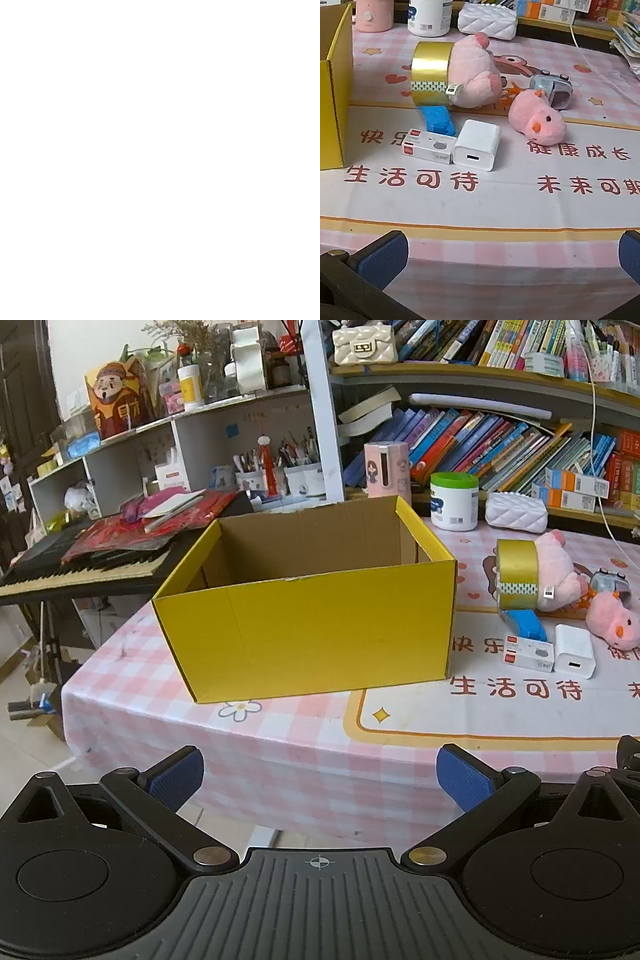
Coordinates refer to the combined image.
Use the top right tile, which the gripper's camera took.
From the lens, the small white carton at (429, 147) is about 33.6 cm away.
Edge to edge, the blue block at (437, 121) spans 3.1 cm.
